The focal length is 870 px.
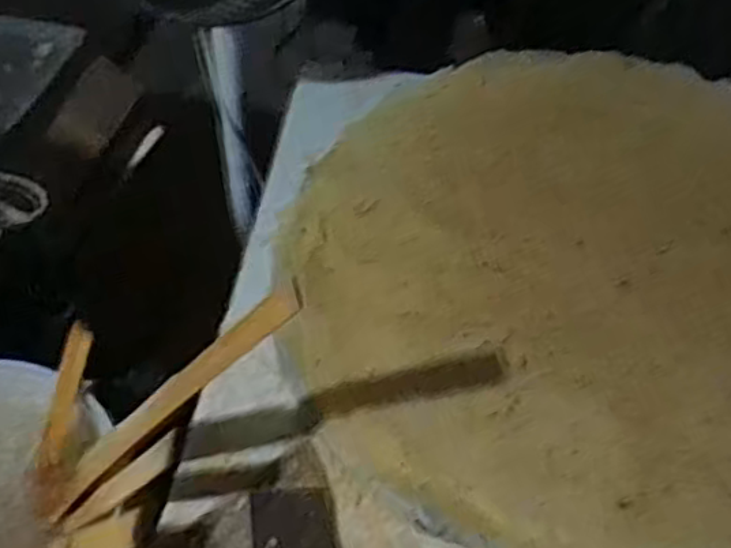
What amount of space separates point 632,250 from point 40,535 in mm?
623

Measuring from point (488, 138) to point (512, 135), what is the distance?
0.085 feet

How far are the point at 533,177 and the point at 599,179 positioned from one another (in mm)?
69

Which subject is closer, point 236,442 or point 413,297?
point 236,442

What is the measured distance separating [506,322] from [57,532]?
43.9cm

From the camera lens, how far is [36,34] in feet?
4.323

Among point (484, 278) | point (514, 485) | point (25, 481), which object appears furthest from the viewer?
point (484, 278)

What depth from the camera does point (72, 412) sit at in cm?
77.4

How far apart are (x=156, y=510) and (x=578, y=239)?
1.630 ft

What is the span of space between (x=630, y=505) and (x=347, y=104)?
21.49 inches

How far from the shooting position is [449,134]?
39.02 inches

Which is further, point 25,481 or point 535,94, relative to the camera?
point 535,94

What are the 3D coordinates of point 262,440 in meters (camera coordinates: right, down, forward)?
(-0.090, 0.145, 0.757)

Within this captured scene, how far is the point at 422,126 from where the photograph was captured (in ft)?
3.263

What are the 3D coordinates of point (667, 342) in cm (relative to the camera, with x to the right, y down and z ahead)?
(27.0, 6.1, 79.0)

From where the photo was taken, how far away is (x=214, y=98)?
3.716 ft

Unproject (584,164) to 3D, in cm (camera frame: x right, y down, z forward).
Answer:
(24.1, -12.2, 96.7)

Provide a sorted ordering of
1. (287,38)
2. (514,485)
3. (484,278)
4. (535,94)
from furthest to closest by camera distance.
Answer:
(287,38) > (535,94) > (484,278) > (514,485)

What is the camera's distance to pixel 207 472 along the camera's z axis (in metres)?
0.726

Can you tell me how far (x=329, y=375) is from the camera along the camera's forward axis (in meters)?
0.774

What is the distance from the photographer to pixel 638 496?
2.307ft

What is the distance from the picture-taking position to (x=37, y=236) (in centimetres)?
116.8

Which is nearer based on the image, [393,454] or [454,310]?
[393,454]
